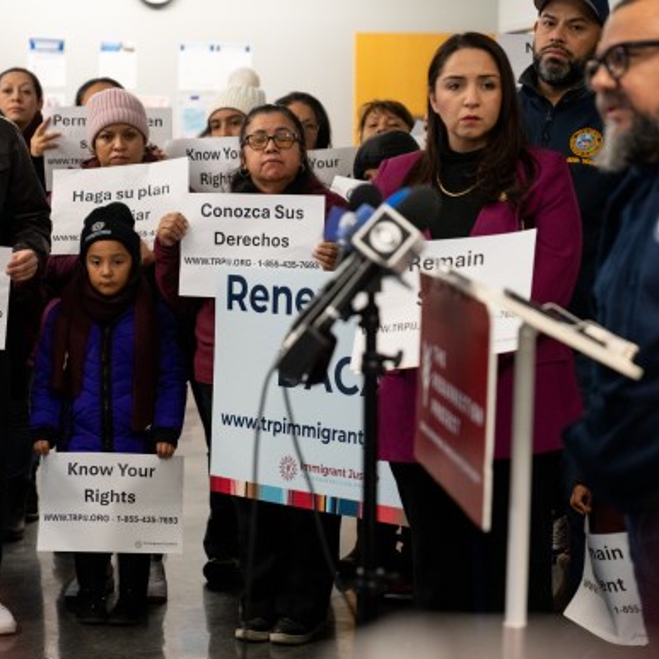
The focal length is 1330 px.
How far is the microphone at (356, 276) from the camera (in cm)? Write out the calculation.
Opposite edges: (403, 188), (310, 388)
Real size parallel to the image plane: about 38.1 cm
Size in pixels = sqrt((403 - 310)^2 + (388 - 188)^2) = 221 px
Depth = focal length * real size / size in pixels = 1330 * 38.1 / 221 = 229.3 cm
